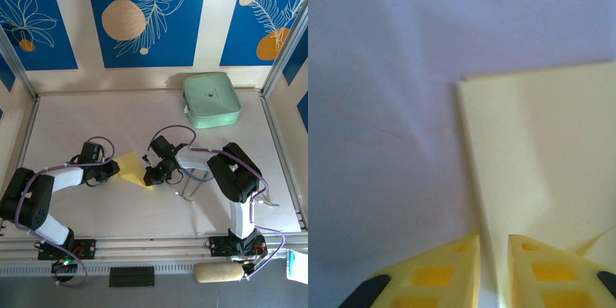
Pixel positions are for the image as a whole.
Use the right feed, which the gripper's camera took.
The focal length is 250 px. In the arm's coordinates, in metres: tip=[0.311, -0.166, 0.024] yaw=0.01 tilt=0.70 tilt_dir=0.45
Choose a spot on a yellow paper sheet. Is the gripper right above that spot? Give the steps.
Yellow paper sheet: pixel (547, 147)
Going straight down, the gripper lands at: (482, 239)
Gap right in the image ≈ 0.034 m
Gap up in the image ≈ 0.034 m
Image right, in the arm's axes = (cos(yaw), sin(yaw)) = (cos(0.01), sin(0.01)) = (1.000, 0.010)
Image up, in the arm's axes = (-sin(yaw), cos(yaw)) = (-0.010, 1.000)
Move = gap right × image right + gap up × image up = 0.034 × (1.000, 0.010) + 0.034 × (-0.010, 1.000) = (0.034, 0.034) m
Goal = tip + move = (0.311, -0.166) + (0.034, 0.034) = (0.345, -0.132) m
Length of the move = √(0.034² + 0.034²) = 0.048 m
Lined up (within 0.02 m)? 0.048 ≥ 0.02, so no
